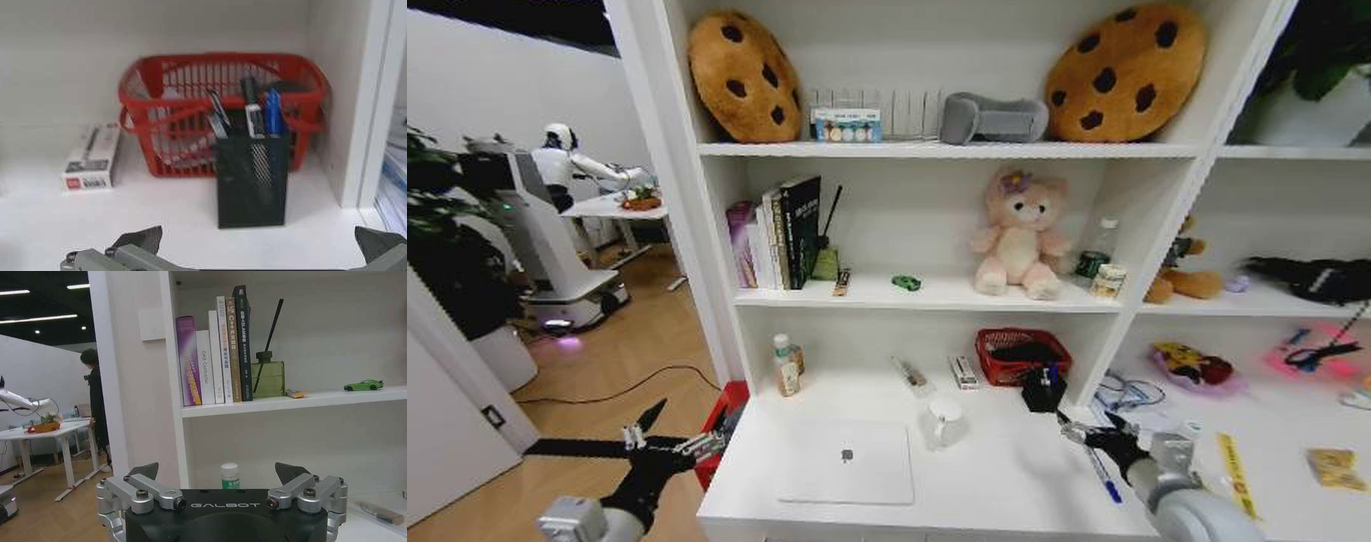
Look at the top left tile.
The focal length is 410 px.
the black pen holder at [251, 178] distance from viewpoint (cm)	40.3
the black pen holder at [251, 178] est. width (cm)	7.0
